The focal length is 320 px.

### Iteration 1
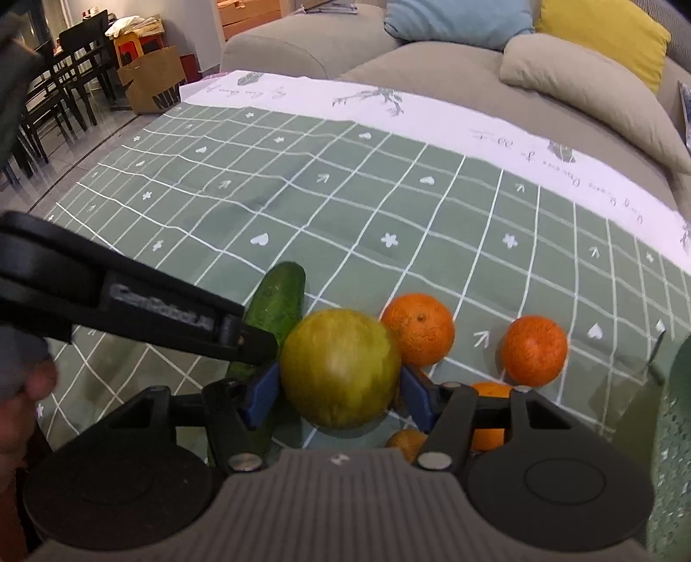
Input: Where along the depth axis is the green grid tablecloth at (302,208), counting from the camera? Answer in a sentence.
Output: The camera is separated from the green grid tablecloth at (302,208) by 0.289 m.
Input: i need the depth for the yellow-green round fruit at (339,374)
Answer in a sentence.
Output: The camera is separated from the yellow-green round fruit at (339,374) by 0.139 m.
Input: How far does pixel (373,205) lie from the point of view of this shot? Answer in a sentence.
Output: The range from the camera to pixel (373,205) is 0.287 m.

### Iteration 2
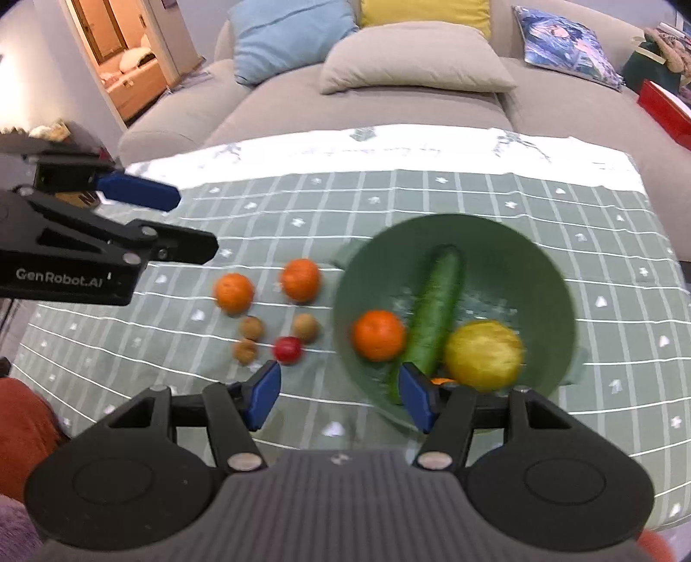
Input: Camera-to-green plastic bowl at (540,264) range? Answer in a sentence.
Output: The green plastic bowl at (540,264) has a depth from the camera of 0.245 m.
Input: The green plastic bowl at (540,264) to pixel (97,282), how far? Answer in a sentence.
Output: The actual distance between the green plastic bowl at (540,264) and pixel (97,282) is close to 0.304 m.
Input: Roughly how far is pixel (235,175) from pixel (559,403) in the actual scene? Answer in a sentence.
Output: Pixel (235,175) and pixel (559,403) are 0.592 m apart.
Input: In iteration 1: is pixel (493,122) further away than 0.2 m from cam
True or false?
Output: True.
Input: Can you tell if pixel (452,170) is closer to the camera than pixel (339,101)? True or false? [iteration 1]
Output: True.

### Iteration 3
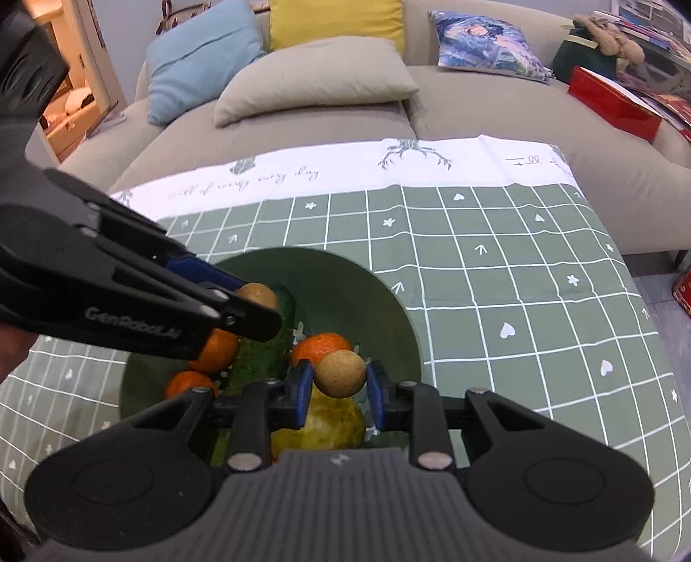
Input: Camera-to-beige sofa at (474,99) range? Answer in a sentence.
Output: The range from the camera to the beige sofa at (474,99) is 0.576 m.
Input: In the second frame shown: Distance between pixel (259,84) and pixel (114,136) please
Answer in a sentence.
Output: Measured in 3D, the distance from pixel (259,84) to pixel (114,136) is 1.627 m.
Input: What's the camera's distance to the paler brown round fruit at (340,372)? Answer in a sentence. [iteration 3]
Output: The camera sees the paler brown round fruit at (340,372) at a depth of 0.140 m.

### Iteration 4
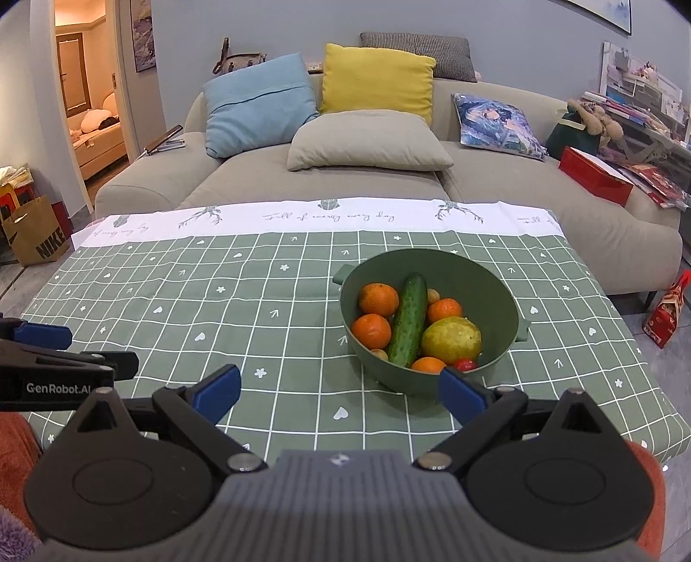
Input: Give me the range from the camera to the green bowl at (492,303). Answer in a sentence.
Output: The camera depth at the green bowl at (492,303) is 0.360 m.
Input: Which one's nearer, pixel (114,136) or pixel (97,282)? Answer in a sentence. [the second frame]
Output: Depth-wise, of pixel (114,136) and pixel (97,282), the nearer is pixel (97,282).
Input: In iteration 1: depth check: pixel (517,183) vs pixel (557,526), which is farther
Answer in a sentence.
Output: Out of pixel (517,183) and pixel (557,526), the one further from the camera is pixel (517,183).
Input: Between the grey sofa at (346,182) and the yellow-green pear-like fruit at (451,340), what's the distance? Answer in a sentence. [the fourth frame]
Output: The real-world distance between the grey sofa at (346,182) and the yellow-green pear-like fruit at (451,340) is approximately 0.574 m.
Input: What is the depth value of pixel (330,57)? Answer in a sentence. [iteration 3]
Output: The camera depth at pixel (330,57) is 0.606 m.
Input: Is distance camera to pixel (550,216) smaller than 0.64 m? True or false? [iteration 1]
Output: True.
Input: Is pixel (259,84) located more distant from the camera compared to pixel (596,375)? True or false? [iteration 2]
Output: True.
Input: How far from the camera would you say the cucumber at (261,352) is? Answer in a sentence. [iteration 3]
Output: From where the picture was taken, the cucumber at (261,352) is about 0.221 m away.
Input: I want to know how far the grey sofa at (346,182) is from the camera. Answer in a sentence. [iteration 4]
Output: From where the picture was taken, the grey sofa at (346,182) is about 0.785 m away.
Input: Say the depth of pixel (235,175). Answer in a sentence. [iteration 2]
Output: The z-distance from the camera to pixel (235,175) is 0.546 m.
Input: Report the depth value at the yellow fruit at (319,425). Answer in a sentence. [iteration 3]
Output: The yellow fruit at (319,425) lies at roughly 0.173 m from the camera.
